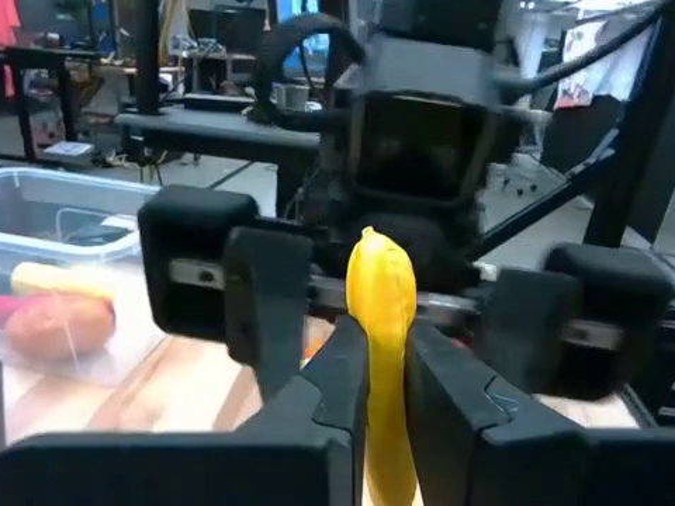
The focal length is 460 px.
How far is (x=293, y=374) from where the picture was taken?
0.130m

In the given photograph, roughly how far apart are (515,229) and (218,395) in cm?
40.5

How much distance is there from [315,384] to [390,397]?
0.030 meters

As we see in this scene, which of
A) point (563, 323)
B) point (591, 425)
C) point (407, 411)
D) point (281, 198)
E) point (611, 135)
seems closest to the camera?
point (407, 411)

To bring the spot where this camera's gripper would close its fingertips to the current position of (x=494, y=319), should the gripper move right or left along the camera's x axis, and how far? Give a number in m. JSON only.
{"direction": "right", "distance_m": 0.038}

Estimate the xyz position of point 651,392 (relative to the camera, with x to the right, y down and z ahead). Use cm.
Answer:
(44.0, 19.6, 62.4)

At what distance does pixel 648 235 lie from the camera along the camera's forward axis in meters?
3.707

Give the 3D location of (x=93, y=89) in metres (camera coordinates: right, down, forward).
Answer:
(-2.322, -1.558, 4.342)

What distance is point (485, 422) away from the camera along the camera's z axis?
0.198 feet

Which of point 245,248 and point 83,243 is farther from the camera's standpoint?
point 83,243

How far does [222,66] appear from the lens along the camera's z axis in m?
5.332

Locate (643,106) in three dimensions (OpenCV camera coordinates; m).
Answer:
(0.341, -0.164, 0.501)

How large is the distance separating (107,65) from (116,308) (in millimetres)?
4532

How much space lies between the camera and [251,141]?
3.092 feet

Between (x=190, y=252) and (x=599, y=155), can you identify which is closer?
(x=190, y=252)

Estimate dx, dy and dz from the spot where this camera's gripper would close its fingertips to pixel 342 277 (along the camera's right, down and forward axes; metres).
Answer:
(-0.010, -0.011, 0.061)

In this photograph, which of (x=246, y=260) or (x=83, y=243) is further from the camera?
(x=83, y=243)

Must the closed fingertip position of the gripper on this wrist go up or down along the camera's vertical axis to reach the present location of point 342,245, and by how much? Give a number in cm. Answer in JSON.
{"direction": "up", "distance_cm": 2.3}

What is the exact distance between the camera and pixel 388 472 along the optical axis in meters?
0.098

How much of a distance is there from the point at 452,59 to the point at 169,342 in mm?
443

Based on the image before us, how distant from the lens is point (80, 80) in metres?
4.200

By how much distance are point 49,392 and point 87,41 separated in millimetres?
4281

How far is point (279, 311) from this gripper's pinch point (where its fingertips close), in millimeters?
44

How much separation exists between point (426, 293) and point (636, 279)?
6.9cm

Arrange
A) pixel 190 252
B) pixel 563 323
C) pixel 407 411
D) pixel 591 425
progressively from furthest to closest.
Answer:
pixel 591 425 → pixel 190 252 → pixel 563 323 → pixel 407 411

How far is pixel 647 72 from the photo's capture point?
48.8 centimetres

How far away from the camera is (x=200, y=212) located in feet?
0.514
